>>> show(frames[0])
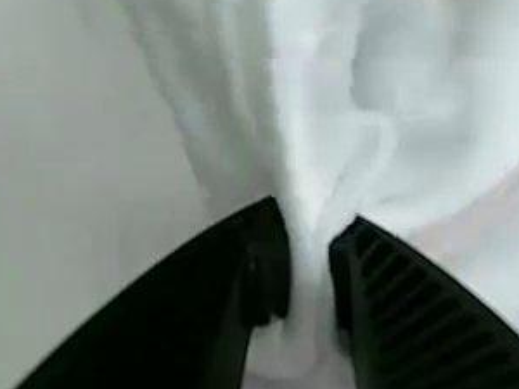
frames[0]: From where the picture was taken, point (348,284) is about 121 millimeters away.
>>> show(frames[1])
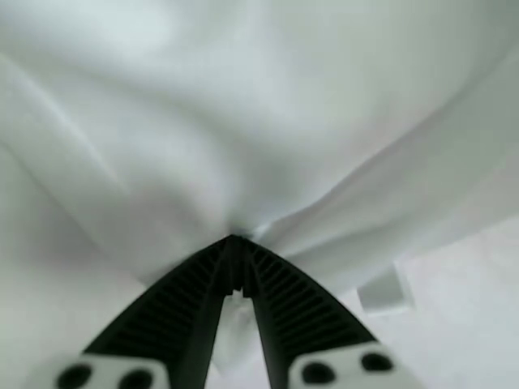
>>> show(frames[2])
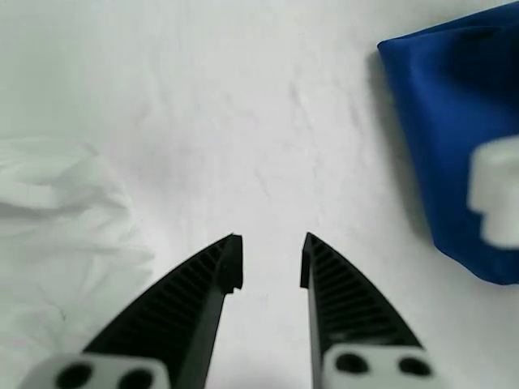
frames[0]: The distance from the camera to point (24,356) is 381 millimeters.
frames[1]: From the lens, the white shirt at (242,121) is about 131 millimeters away.
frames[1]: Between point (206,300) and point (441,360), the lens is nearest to point (206,300).
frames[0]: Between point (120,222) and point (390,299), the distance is 268 millimeters.
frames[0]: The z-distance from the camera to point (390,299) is 112 millimeters.
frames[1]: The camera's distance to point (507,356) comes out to 150 millimeters.
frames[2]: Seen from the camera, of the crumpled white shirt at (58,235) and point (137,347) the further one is the crumpled white shirt at (58,235).
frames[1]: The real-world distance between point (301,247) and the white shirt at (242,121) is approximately 59 millimeters.
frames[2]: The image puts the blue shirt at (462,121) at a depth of 200 millimeters.
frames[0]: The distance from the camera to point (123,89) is 368 millimeters.
